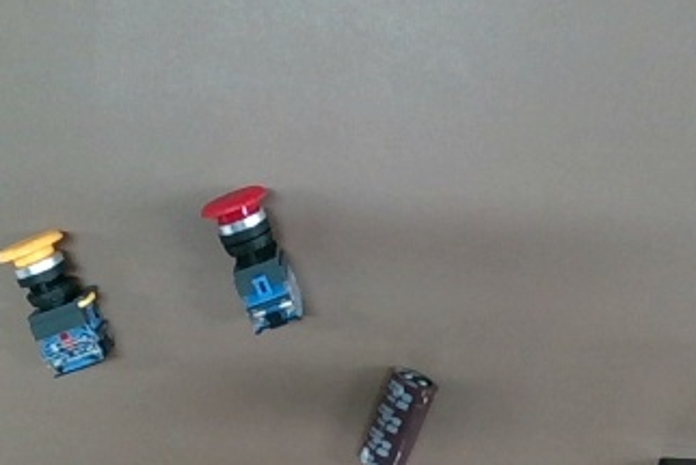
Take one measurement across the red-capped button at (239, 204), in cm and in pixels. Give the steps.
Physical size ≈ 3.6 cm
Endpoints: (204, 216), (266, 195)
Apparent size = √((266 - 204)² + (216 - 195)²) = 65 px
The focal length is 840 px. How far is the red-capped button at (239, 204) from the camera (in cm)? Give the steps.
Depth = focal length · physical size / apparent size = 840 · 3.6 / 65 = 46.5 cm
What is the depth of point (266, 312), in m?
0.48
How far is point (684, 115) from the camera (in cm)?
48.1
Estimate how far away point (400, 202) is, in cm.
49.4
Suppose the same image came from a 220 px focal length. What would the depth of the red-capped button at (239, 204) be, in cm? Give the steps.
Depth = focal length · physical size / apparent size = 220 · 3.6 / 65 = 12.2 cm
